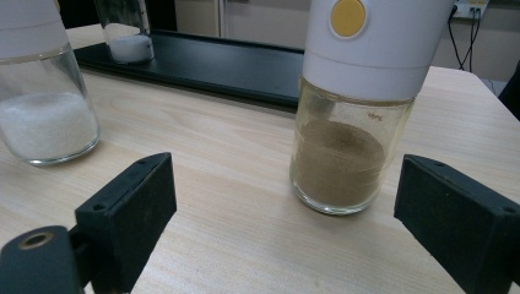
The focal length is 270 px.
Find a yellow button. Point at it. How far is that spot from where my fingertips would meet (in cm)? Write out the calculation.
Where the fingertips would meet: pixel (280, 162), depth ≈ 11.2 cm
Yellow button: pixel (348, 14), depth ≈ 10.4 cm
Forward = object depth − fingertip depth = 10.4 − 11.2 = -0.8 cm
Right of the fingertips ≈ 2.6 cm
Down from the fingertips ≈ -5.9 cm
Distance = √(forward² + right² + down²) = √((-0.8)² + 2.6² + (-5.9)²) = 6.5 cm
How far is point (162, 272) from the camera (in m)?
0.134
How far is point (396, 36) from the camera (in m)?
0.103
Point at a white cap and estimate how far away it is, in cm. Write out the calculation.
Pixel: (370, 47)
Edges: (305, 50), (435, 50)
Size in the image = 435 − 305 = 130 px
Physical size ≈ 5.5 cm
Depth = focal length × physical size ÷ size in the image = 270 × 5.5 ÷ 130 = 11.4 cm
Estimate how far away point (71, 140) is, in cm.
19.1
